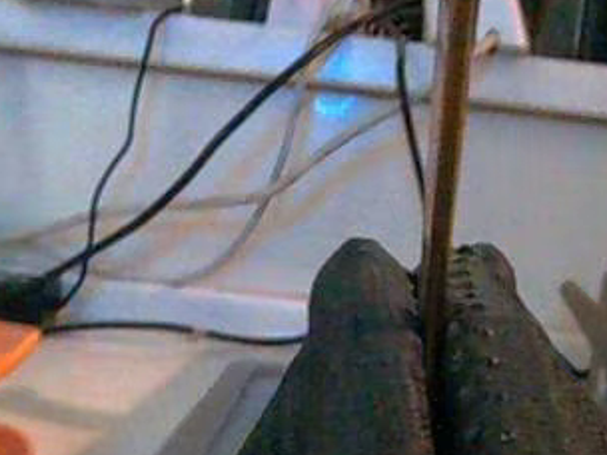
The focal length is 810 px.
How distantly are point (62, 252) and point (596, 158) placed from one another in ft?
1.301

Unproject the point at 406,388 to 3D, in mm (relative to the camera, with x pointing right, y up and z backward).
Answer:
(9, -14, -68)

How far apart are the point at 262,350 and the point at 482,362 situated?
0.506 meters

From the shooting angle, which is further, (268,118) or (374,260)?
(268,118)

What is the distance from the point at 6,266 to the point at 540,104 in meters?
0.405

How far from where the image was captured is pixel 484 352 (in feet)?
0.240

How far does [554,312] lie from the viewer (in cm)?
58.1

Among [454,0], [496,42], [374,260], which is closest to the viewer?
[454,0]

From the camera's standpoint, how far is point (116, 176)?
60.2cm

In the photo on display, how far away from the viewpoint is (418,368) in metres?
0.072

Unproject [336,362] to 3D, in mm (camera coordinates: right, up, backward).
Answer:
(3, -12, -72)

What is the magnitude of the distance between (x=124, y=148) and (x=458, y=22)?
542mm

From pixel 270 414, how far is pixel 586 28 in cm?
66.0

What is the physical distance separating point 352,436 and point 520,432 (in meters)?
0.014

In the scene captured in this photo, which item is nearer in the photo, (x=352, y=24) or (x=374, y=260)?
(x=374, y=260)

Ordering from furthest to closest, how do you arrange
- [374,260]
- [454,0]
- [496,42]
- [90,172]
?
1. [90,172]
2. [496,42]
3. [374,260]
4. [454,0]

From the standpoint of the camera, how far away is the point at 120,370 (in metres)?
0.496

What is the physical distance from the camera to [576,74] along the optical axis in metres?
0.555

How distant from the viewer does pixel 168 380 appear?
0.487 m

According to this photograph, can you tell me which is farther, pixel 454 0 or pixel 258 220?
pixel 258 220

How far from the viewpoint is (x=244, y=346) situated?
58.0 centimetres

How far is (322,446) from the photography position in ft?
0.208

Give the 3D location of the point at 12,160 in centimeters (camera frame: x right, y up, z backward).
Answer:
(-21.5, 5.0, -61.1)
